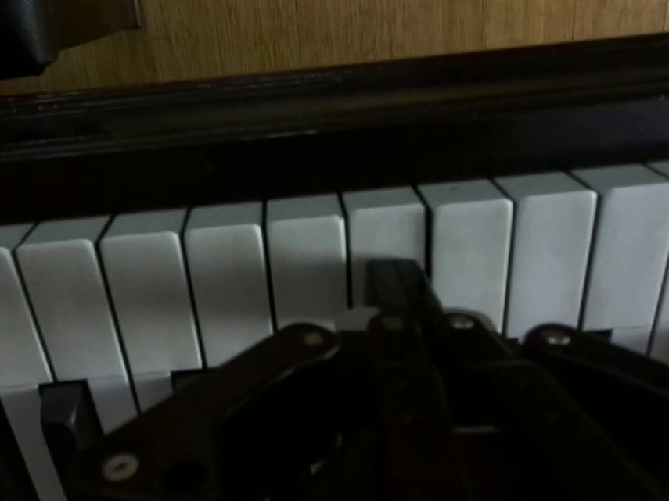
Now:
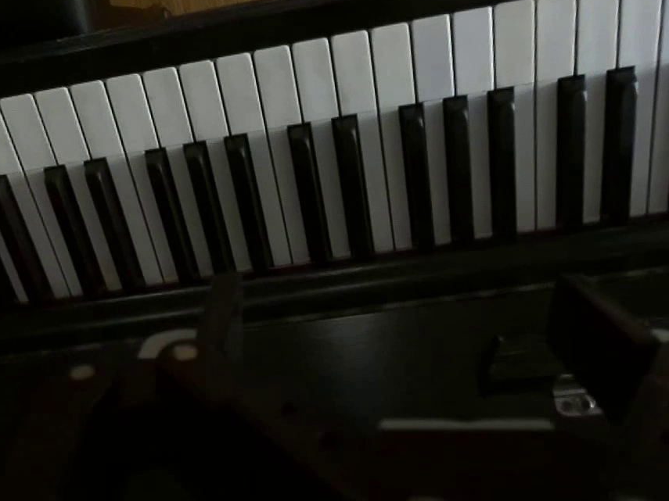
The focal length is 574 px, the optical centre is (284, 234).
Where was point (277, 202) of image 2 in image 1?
hidden
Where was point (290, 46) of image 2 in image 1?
[514, 197]
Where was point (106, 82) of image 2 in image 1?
[99, 240]
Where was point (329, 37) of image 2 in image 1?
[590, 181]
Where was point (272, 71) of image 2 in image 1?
[467, 243]
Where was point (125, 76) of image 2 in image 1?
[145, 231]
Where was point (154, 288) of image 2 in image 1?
out of view
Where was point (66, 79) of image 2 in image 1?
[8, 210]
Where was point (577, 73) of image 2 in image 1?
out of view
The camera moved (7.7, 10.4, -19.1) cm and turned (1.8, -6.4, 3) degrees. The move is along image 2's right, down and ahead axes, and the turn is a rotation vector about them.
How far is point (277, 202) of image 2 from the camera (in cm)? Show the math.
Match in image 1: hidden, so can't triangulate
Depth: about 38.2 cm
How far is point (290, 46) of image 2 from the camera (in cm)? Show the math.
Match in image 1: (514, 197)
Lens distortion: small
With the camera's turn undone = (514, 197) rotated by (-1.8, 6.4, -3) degrees = (590, 199)
Parallax in x = 590 - 290 = 300 px
Pixels from centre = 590 - 284 = 306 px
Depth = (focal length * move right - pixels from centre * move ahead) / parallax = (574 * 7.7 - 306 * (-19.1)) / 300 = (4419.8 - (-5844.6)) / 300 = 10264.4 / 300 = 34.2 cm
